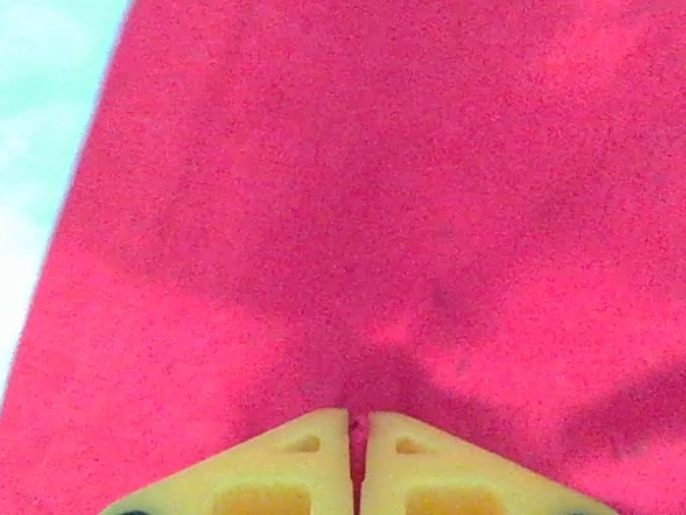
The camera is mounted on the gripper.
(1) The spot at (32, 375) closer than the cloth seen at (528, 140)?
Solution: no
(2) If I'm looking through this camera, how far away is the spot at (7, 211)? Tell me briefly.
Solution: 12.1 cm from the camera.
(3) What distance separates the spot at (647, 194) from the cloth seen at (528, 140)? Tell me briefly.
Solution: Around 2.2 cm.
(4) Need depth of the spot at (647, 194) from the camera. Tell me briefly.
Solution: Its depth is about 10.6 cm.
